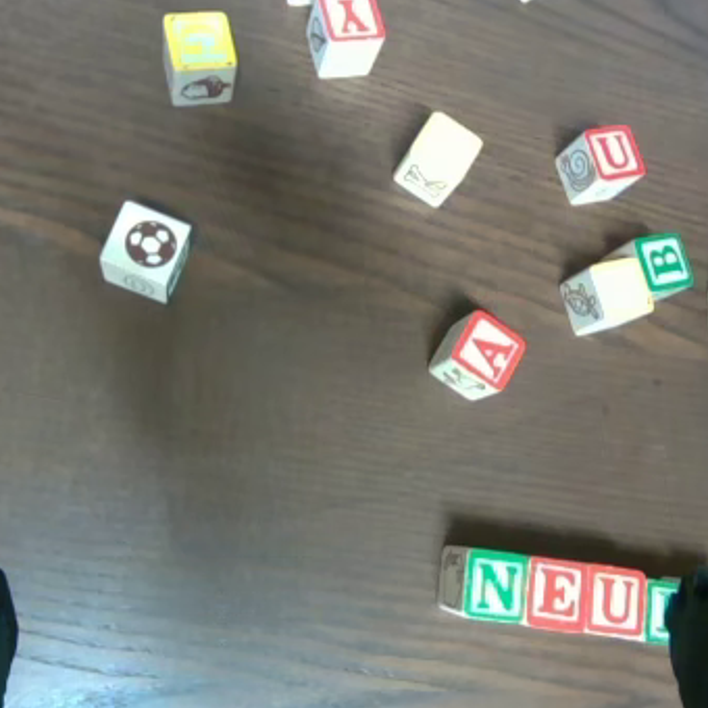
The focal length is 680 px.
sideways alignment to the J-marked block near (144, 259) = 0.081 meters left
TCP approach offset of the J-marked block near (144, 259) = 0.207 meters
